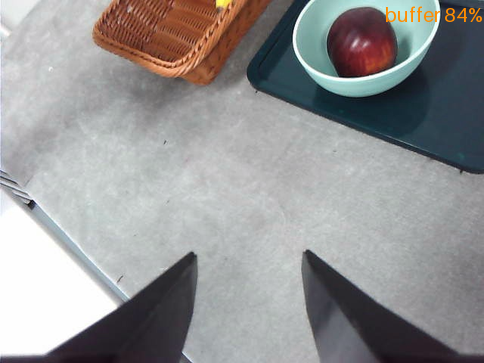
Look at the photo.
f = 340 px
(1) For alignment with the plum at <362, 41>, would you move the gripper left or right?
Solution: right
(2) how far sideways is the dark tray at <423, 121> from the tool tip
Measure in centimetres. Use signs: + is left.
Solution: -15.2
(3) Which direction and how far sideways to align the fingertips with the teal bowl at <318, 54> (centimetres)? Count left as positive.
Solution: -6.8
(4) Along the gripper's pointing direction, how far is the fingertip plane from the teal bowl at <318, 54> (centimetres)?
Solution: 25.5
